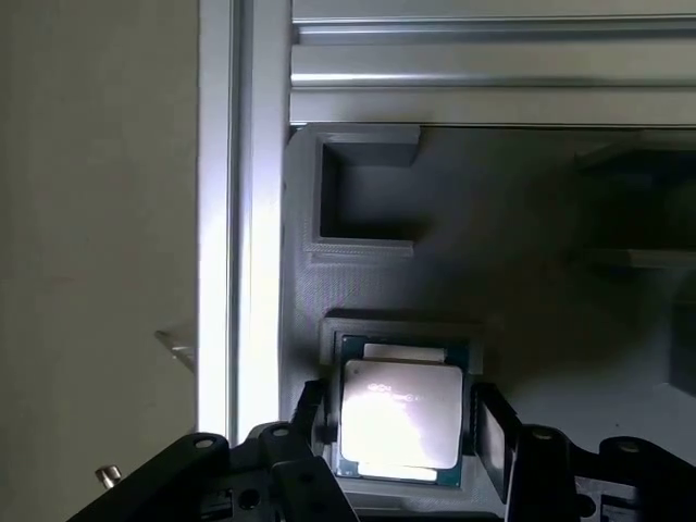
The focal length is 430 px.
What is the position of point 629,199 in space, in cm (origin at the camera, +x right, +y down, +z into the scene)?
(10.0, -2.4, 15.1)

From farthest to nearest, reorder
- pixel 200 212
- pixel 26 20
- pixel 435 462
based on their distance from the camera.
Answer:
pixel 26 20 → pixel 200 212 → pixel 435 462

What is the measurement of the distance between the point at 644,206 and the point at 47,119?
125.2cm

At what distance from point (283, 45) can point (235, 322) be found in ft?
0.363

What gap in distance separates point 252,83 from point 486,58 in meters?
0.089

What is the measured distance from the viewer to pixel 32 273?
1.045 meters

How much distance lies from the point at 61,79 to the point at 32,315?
1.902ft

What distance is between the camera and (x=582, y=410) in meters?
0.157

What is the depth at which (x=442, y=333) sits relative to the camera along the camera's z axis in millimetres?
151

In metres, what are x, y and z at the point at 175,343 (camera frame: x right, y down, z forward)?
(-0.408, 0.184, 1.014)

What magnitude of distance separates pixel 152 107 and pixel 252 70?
38.60 inches

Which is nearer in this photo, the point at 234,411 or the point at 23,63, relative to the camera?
the point at 234,411

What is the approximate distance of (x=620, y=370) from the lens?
0.155 metres

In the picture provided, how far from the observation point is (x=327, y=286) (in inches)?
6.38

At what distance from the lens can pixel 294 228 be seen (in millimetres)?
163

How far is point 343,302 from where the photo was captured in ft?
0.531

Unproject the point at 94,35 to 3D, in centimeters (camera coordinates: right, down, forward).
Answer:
(-60.1, -54.7, 100.5)

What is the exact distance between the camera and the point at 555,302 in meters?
0.155

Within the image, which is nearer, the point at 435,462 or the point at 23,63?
the point at 435,462

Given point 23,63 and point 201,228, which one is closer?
point 201,228

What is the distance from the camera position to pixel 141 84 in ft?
3.280

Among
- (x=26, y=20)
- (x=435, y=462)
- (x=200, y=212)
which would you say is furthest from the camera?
(x=26, y=20)

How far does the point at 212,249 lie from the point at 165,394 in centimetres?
98.9
